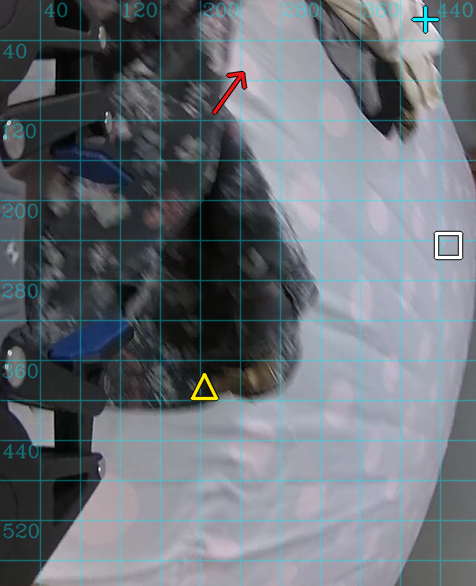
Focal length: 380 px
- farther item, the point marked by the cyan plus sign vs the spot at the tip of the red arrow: point marked by the cyan plus sign
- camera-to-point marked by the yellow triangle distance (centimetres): 29.3
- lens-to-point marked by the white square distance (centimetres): 86.9
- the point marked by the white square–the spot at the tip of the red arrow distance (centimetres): 73.2
